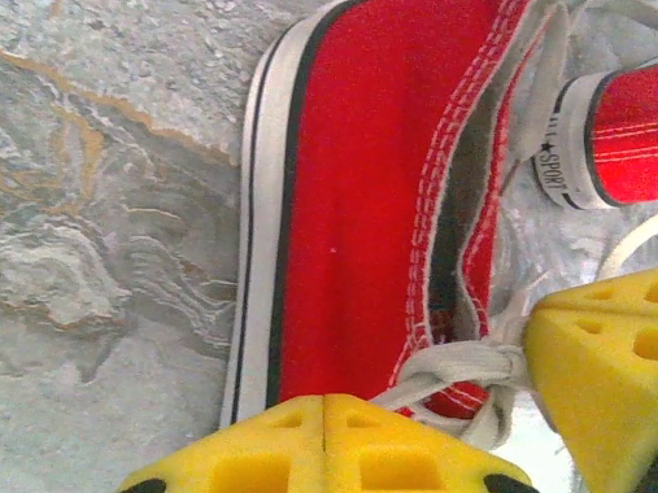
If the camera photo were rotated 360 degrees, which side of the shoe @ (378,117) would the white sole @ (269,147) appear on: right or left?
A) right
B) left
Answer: B) left
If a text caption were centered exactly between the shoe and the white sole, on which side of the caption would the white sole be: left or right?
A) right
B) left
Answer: B) left
